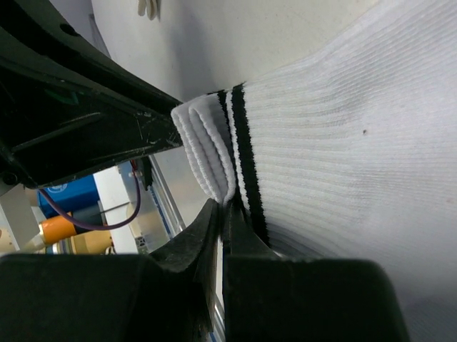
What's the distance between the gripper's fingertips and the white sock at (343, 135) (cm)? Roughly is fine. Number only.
8
